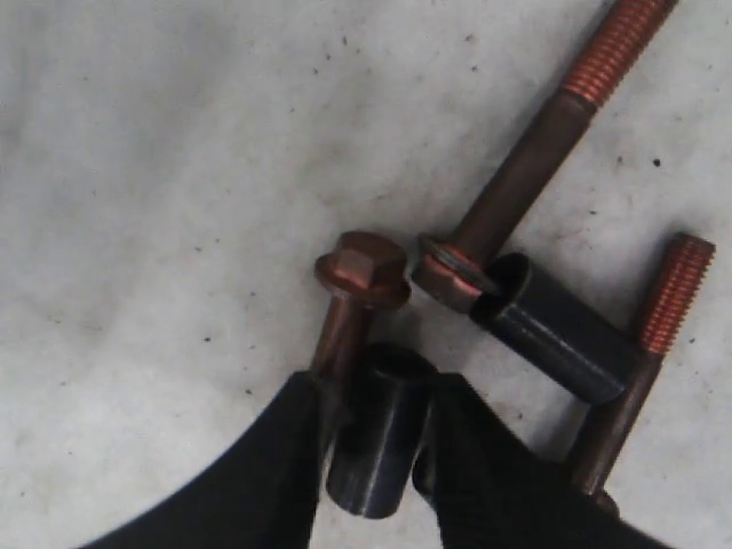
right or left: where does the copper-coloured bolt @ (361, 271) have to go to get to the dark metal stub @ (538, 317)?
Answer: Right
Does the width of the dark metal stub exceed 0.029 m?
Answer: No
